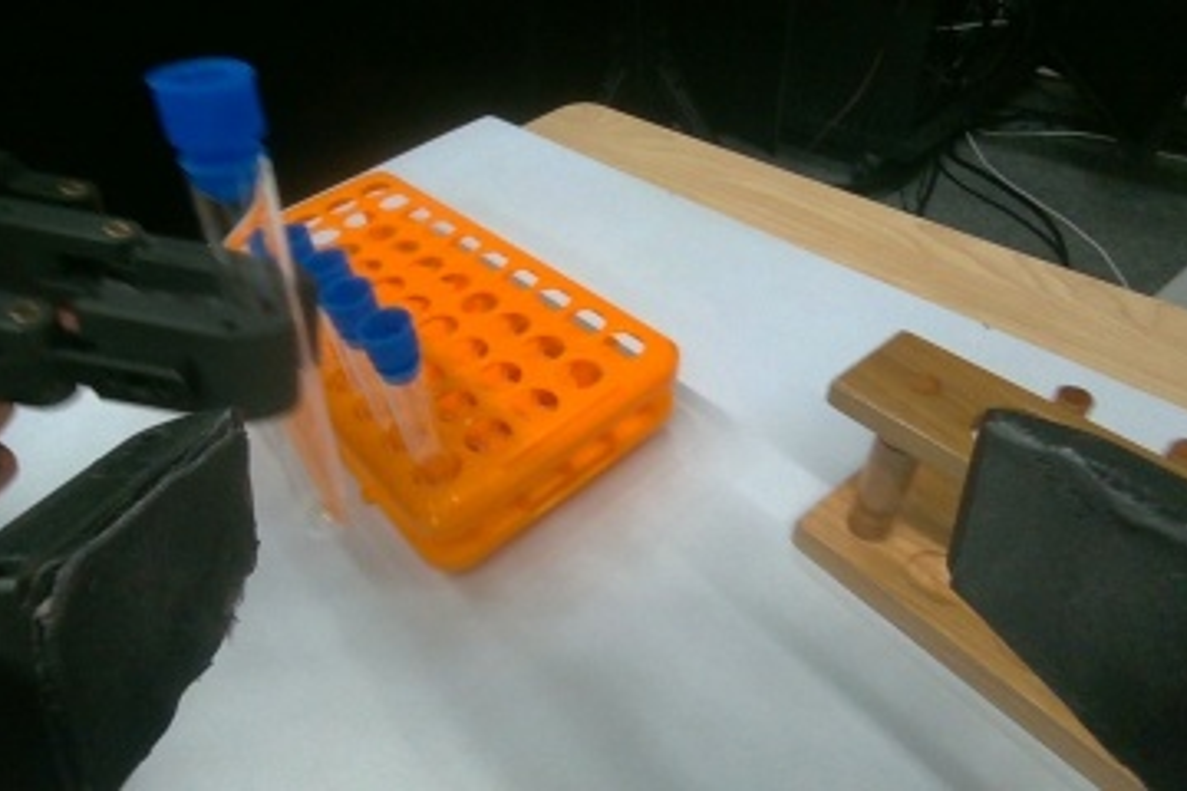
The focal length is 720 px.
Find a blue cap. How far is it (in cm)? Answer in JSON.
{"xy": [390, 331], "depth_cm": 20.9}
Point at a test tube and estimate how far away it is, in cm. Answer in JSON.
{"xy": [206, 87], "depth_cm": 11.3}
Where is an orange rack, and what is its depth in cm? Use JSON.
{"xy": [548, 370], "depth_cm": 28.1}
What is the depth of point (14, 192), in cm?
16.5
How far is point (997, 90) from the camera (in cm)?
165.7
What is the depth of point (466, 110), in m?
1.38
